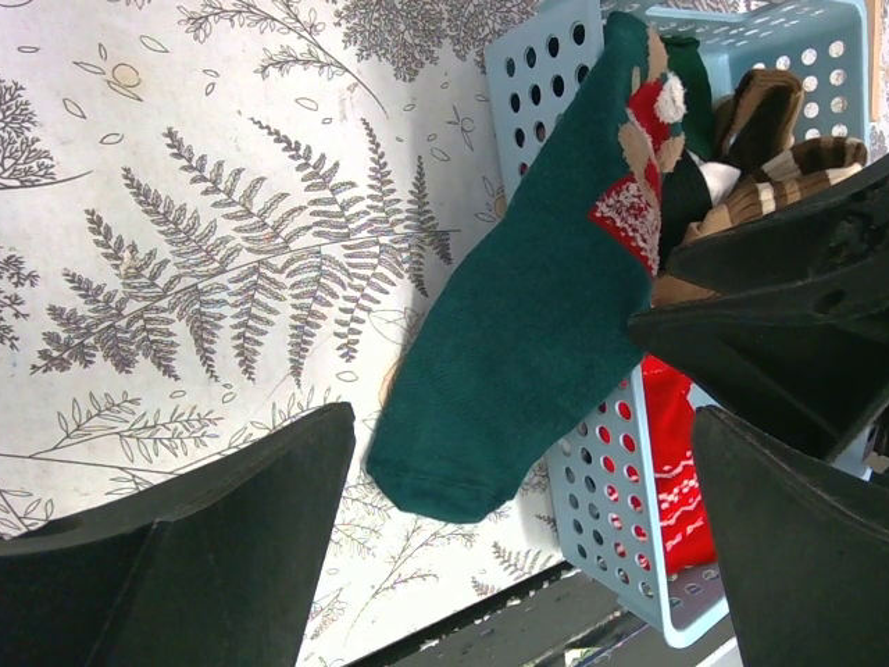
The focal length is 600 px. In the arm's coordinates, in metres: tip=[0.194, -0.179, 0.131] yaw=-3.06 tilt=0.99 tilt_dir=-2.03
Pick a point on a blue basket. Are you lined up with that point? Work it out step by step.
Blue basket: at (800, 35)
Spot straight below the gripper: (342, 366)
Error right in the image: about 0.247 m
Error up in the image: about 0.177 m
Image right, in the arm's axes = (cos(yaw), sin(yaw)) = (cos(-3.06), sin(-3.06)) = (-0.997, -0.082)
Image up, in the arm's axes = (-sin(yaw), cos(yaw)) = (0.082, -0.997)
Move = error right * image right + error up * image up = 0.247 * (-0.997, -0.082) + 0.177 * (0.082, -0.997) = (-0.232, -0.197) m
Goal = tip + move = (0.194, -0.179) + (-0.232, -0.197) = (-0.038, -0.376) m
Distance to move = sqrt((-0.232)^2 + (-0.197)^2) = 0.304 m
Lined up (within 0.02 m)? 0.304 >= 0.02, so no
